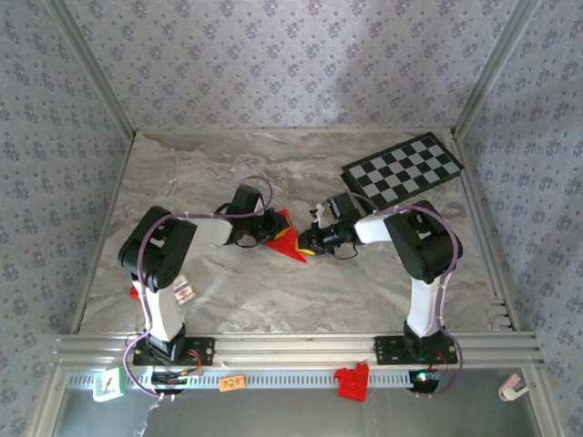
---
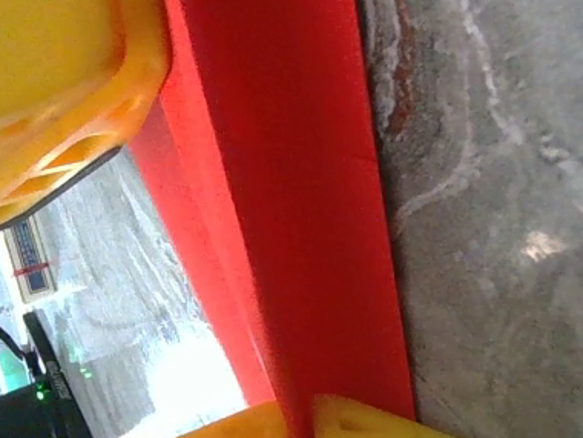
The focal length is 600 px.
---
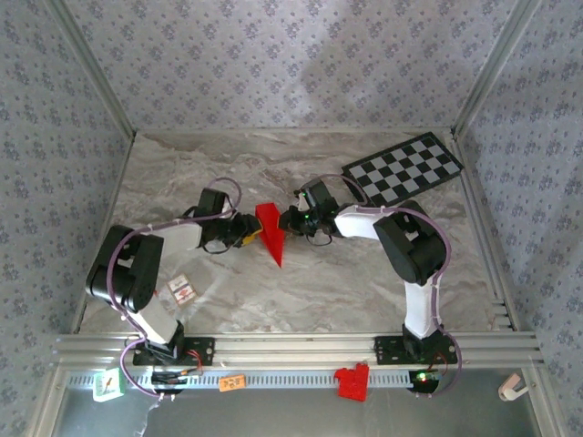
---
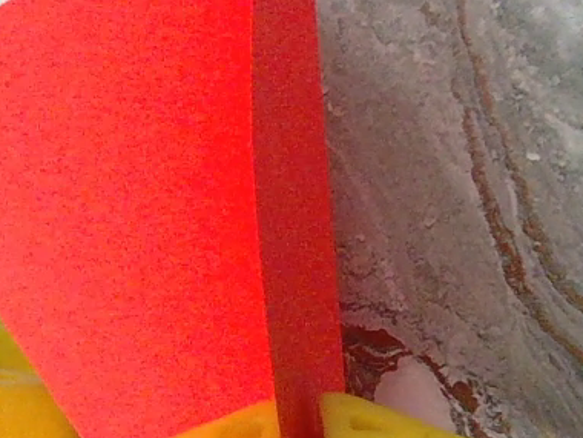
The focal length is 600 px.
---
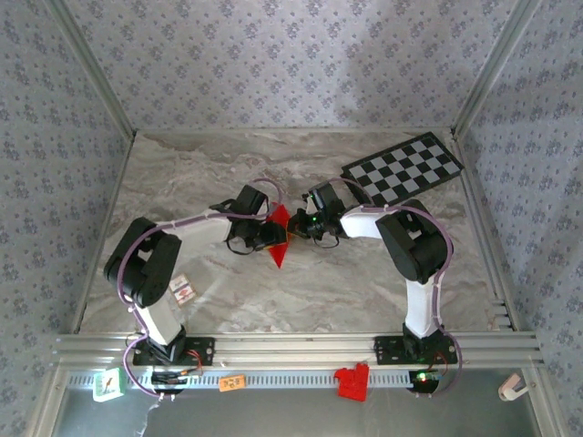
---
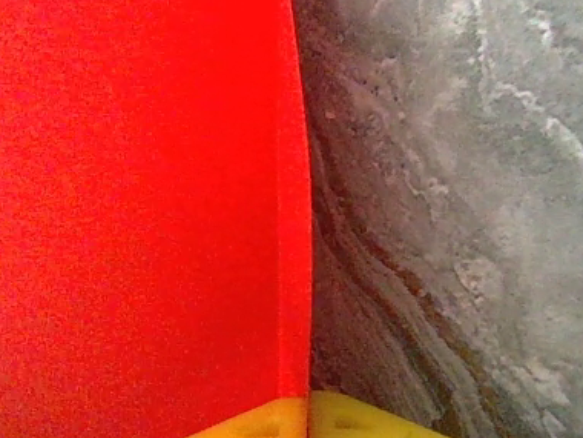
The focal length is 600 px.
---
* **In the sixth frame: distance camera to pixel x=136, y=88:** 3.7 in
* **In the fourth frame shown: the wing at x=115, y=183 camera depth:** 3.9 in
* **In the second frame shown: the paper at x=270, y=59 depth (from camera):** 3.0 in
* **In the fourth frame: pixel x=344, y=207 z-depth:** 4.8 in
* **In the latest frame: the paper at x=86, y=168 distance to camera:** 3.7 in
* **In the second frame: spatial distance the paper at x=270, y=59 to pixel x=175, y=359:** 4.9 in
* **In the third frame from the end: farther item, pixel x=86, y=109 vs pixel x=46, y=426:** pixel x=46, y=426
